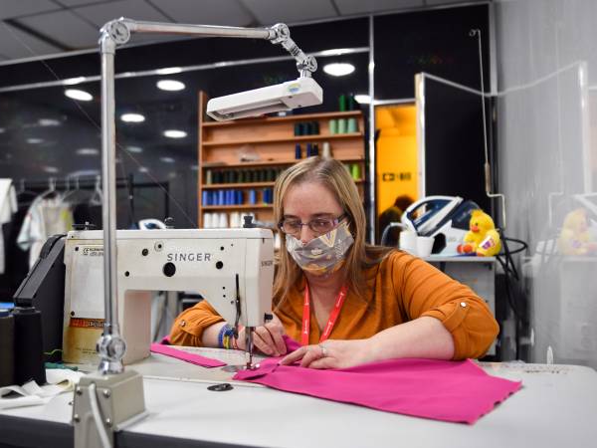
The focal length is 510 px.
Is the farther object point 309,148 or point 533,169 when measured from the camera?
point 309,148

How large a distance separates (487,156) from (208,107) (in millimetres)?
3112

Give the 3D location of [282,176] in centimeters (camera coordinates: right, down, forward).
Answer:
(-5, -14, 153)

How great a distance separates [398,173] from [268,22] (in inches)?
105

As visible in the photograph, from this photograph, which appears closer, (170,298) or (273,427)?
(273,427)

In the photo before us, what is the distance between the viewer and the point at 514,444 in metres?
0.71

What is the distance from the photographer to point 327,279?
151cm

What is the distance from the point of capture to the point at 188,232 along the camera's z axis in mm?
1173

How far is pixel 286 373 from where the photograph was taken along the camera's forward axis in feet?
3.31

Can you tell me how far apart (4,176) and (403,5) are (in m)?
4.57

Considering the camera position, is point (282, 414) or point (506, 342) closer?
point (282, 414)

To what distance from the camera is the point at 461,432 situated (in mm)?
748

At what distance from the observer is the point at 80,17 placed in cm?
440

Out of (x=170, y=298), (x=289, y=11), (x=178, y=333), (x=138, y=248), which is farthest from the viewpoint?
(x=289, y=11)

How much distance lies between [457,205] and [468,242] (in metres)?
0.33

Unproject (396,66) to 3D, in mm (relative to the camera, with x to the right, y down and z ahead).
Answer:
(854, -1381, 4530)

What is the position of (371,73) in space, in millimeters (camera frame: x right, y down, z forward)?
(646, -1339, 4585)

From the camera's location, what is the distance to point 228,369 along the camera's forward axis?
1152 millimetres

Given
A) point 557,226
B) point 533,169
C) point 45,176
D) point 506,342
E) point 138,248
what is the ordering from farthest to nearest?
point 45,176 → point 506,342 → point 533,169 → point 557,226 → point 138,248

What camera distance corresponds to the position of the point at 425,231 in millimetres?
3002

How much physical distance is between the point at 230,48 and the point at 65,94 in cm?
196

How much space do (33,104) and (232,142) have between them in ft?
8.18

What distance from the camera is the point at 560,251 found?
1.73 m
